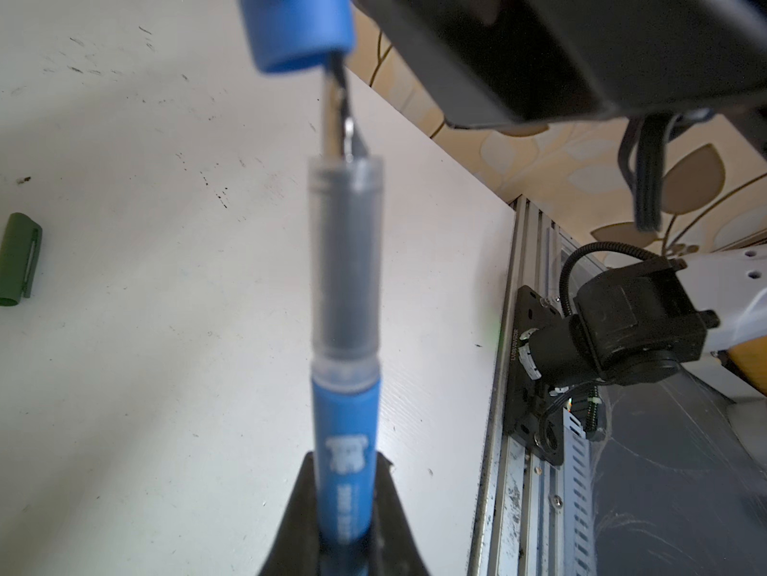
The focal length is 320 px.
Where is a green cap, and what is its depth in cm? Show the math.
Position in the image: (15, 258)
Opposite edges: (6, 306), (27, 216)
Apparent size = √((27 - 6)² + (306 - 216)²) = 92 px
Actual size ≈ 5.7 cm
Distance = focal length · actual size / apparent size = 320 · 5.7 / 92 = 19.8 cm
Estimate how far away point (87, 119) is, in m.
0.269
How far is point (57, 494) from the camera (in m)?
0.168
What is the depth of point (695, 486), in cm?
40.8
